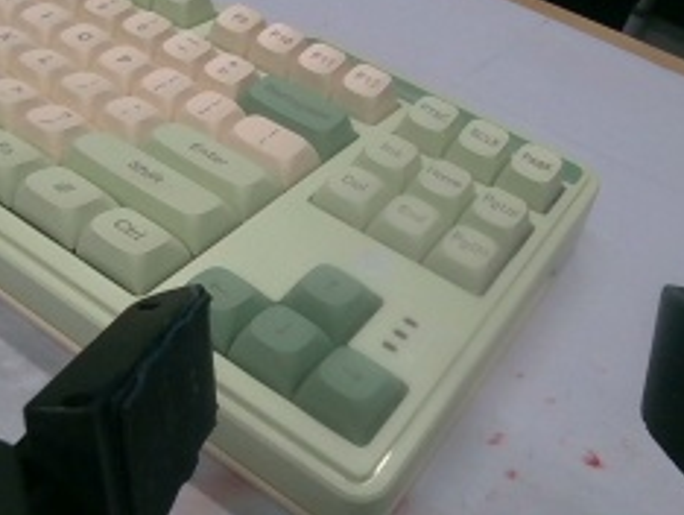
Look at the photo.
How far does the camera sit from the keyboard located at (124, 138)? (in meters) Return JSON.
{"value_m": 0.185}
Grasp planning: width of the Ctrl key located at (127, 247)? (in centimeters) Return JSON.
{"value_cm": 2.3}
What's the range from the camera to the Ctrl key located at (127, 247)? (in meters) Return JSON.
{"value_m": 0.153}
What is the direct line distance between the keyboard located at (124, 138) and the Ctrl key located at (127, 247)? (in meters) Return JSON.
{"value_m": 0.050}
